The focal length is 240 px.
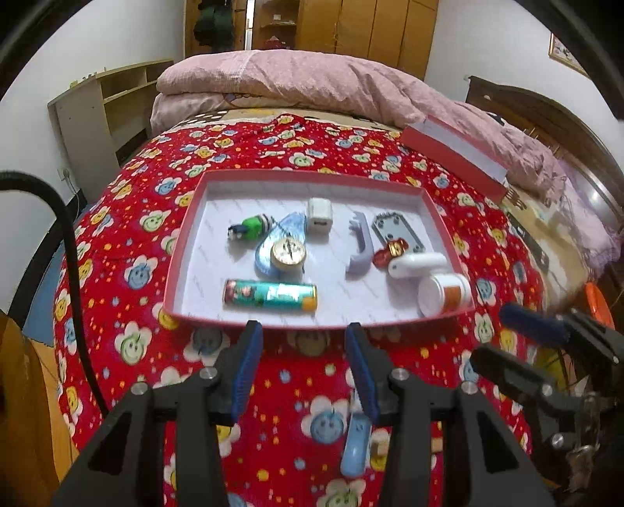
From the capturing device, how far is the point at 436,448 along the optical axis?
0.469ft

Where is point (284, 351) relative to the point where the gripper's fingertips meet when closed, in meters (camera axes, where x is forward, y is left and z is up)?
(0.055, 0.014, -0.034)

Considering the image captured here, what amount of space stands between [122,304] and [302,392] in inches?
7.28

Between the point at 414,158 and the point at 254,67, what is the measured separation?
1.941ft

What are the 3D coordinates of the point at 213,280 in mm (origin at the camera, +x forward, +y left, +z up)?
(208, 80, -13)

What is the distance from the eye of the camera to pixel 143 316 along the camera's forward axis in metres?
0.180

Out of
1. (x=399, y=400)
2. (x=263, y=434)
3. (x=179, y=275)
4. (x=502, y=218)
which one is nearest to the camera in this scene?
(x=399, y=400)

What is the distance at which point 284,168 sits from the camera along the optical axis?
1.041 ft

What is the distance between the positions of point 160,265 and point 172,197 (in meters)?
0.109

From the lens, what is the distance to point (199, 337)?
0.596ft

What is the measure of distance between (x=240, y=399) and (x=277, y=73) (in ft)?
2.762

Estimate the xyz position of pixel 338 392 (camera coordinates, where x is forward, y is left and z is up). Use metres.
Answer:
(0.172, -0.029, -0.101)

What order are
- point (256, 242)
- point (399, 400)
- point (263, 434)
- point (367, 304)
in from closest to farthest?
point (399, 400) → point (263, 434) → point (367, 304) → point (256, 242)

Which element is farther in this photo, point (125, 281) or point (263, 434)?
point (125, 281)

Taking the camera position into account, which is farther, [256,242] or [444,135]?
[444,135]

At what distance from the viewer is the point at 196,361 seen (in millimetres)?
171

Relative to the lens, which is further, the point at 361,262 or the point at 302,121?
the point at 302,121

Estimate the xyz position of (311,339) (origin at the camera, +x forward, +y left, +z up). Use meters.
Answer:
(0.193, -0.008, -0.060)

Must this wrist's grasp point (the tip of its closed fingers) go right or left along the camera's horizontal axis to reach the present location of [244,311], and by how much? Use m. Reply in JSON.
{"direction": "left", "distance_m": 0.048}

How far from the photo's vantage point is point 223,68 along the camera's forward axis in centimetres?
53.2

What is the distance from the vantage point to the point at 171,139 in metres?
0.412

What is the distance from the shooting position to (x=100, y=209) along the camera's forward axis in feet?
0.843

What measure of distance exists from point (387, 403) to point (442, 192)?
1.266ft

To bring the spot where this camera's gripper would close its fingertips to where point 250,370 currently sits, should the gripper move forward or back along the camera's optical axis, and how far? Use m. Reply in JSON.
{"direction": "back", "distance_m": 0.038}

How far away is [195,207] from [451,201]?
1.256 ft

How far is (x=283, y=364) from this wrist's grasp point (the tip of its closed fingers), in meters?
0.067

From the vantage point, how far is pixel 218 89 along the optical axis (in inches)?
22.31
